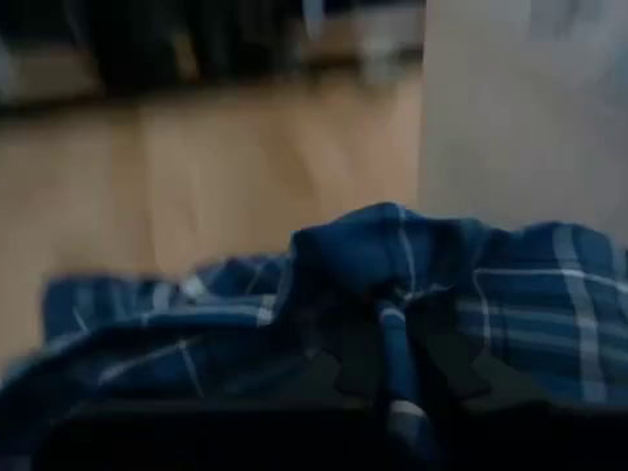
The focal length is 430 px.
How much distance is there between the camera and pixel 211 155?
1.586ft

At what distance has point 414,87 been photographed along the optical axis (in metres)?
0.582

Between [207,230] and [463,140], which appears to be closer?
[463,140]

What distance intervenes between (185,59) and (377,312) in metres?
0.606

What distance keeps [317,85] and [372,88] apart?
0.076 m

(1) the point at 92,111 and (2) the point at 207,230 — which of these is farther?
(1) the point at 92,111

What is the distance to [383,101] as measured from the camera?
22.00 inches

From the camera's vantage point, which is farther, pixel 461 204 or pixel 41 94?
pixel 41 94

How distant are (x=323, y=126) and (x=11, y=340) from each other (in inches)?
14.55

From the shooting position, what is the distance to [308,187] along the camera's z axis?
0.443 meters

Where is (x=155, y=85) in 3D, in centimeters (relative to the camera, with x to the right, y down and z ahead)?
(-21.4, -20.3, 59.3)

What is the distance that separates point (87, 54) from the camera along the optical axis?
57.6 cm

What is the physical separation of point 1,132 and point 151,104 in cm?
16.8

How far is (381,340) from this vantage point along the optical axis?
78 millimetres

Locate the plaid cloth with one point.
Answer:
(526,301)

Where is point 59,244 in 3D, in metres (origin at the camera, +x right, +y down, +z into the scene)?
(-0.228, 0.008, 0.397)

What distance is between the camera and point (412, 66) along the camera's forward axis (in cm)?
62.1

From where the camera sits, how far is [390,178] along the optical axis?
45.1cm
